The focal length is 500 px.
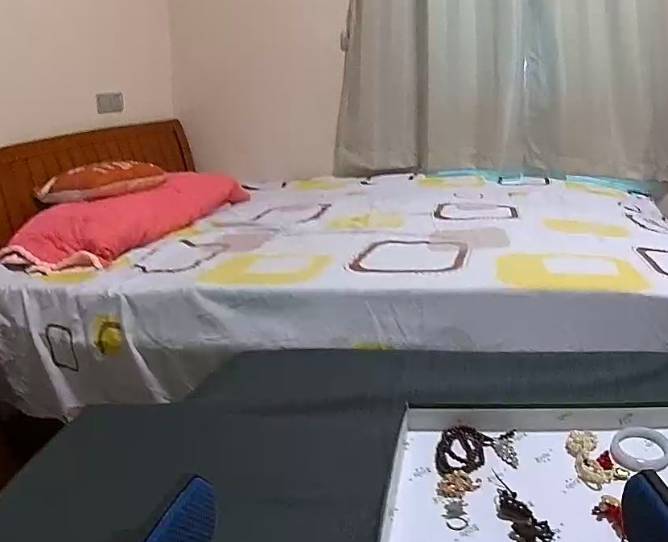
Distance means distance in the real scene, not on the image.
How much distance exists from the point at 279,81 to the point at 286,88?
0.05 meters

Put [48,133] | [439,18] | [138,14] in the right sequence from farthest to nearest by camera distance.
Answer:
1. [138,14]
2. [439,18]
3. [48,133]

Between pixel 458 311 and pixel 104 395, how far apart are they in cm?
75.1

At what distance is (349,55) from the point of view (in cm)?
201.6

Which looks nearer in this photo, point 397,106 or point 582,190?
point 582,190

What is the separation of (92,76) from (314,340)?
1692mm

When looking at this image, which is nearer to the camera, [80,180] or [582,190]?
[80,180]

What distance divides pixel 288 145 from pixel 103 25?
1.05 metres

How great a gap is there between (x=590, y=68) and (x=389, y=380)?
5.569ft

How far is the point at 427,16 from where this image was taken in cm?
181.0

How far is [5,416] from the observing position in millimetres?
1184

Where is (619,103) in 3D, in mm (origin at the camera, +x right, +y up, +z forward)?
(1105, 722, 1686)

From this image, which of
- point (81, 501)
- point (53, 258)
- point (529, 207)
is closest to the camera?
point (81, 501)

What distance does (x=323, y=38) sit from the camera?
207.0 centimetres

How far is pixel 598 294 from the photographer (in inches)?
26.02

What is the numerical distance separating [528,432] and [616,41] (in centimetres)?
184.3

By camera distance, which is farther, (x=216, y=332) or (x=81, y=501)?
(x=216, y=332)

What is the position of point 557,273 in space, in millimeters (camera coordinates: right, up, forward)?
(361, 2, 752)

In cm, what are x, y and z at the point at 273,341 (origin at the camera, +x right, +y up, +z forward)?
(-10.3, -11.5, 82.0)

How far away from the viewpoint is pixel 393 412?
0.56 meters

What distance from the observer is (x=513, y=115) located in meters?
1.83

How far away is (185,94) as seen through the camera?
2.31 metres

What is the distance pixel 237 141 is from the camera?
231.4 cm
